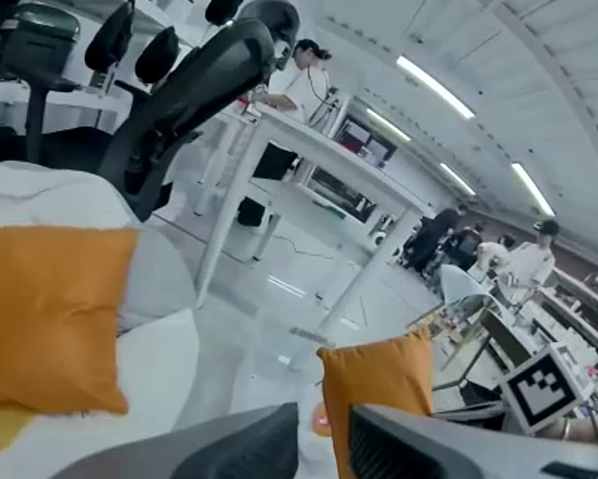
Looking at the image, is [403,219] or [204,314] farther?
[204,314]

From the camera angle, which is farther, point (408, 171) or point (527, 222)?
point (408, 171)

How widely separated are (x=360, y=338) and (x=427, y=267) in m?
3.448

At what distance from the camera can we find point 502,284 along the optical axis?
1436 millimetres

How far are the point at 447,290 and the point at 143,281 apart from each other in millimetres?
1806

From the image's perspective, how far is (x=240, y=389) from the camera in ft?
2.110

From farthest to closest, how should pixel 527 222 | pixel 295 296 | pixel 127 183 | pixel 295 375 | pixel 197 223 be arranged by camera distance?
1. pixel 527 222
2. pixel 197 223
3. pixel 295 296
4. pixel 295 375
5. pixel 127 183

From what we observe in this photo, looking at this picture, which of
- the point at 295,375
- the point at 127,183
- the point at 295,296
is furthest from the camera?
the point at 295,296

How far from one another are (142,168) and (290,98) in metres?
1.271

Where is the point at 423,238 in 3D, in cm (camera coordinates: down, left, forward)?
(-9.5, -239.9, 404.0)

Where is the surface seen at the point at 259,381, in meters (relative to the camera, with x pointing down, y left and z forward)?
(0.501, 0.154, 0.700)

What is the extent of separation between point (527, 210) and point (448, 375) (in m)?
4.534

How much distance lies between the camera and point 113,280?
1.269 ft

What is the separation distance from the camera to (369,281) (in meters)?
0.687

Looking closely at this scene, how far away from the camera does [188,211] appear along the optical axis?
1.689 meters

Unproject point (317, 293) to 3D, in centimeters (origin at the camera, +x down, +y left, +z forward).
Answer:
(36.8, -12.4, 149.8)

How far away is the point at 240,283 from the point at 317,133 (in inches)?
34.67

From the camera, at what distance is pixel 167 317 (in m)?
0.467

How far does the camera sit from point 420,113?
13.352 feet

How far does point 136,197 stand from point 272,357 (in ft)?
2.449

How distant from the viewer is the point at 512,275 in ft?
4.527

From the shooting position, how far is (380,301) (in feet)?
6.634

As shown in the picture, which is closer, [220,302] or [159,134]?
[159,134]
